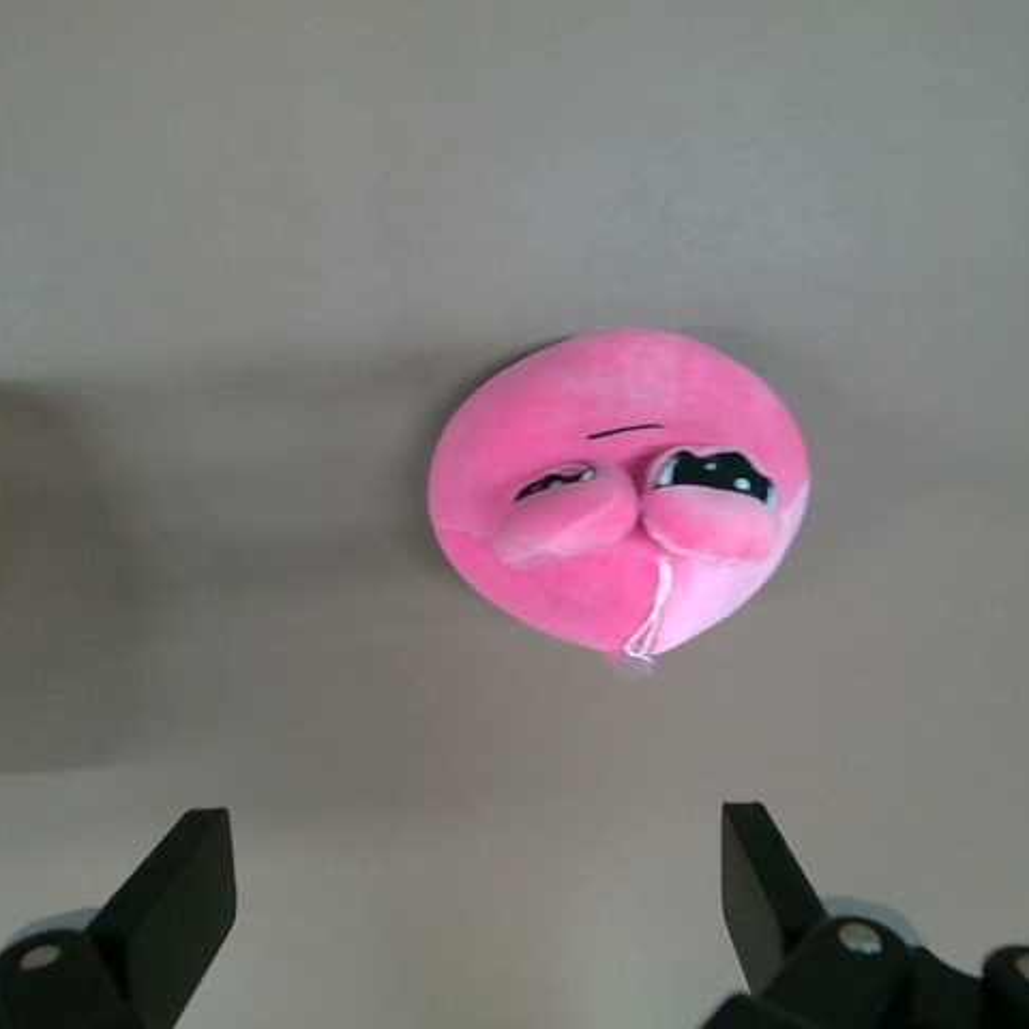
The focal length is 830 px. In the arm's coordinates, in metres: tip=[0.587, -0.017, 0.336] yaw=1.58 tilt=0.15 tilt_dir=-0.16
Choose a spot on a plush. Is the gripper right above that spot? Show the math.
Plush: pixel (620, 481)
Where the gripper would land: (512, 550)
Error right in the image ≈ 0.043 m
Error up in the image ≈ 0.028 m
Image right, in the arm's axes = (cos(yaw), sin(yaw)) = (cos(1.58), sin(1.58)) = (-0.009, 1.000)
Image up, in the arm's axes = (-sin(yaw), cos(yaw)) = (-1.000, -0.009)
Move = error right × image right + error up × image up = 0.043 × (-0.009, 1.000) + 0.028 × (-1.000, -0.009) = (-0.028, 0.043) m
New position = tip + move = (0.587, -0.017) + (-0.028, 0.043) = (0.559, 0.026) m
Distance to move = √((-0.028)² + 0.043²) = 0.051 m
Lined up (within 0.02 m)? 0.051 ≥ 0.02, so no
